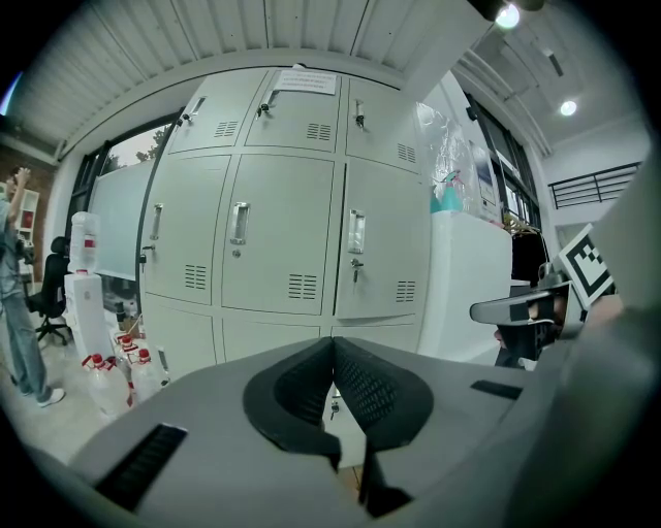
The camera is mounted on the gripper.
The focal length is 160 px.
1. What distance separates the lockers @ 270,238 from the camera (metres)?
0.378
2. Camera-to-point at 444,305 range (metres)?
0.407
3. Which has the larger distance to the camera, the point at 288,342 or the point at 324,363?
point at 288,342
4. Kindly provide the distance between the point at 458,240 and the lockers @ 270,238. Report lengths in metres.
0.549
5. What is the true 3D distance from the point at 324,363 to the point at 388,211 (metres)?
0.418
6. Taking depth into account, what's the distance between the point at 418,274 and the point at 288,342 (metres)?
0.428
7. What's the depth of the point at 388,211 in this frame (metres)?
0.414
